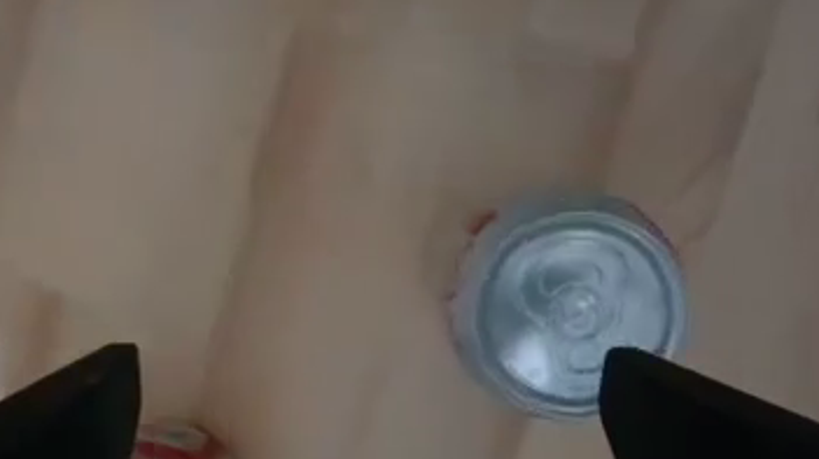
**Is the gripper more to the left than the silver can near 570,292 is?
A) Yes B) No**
A

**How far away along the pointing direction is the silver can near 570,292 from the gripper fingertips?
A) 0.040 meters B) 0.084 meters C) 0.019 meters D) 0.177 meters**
B

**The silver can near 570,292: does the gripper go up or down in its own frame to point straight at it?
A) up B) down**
B

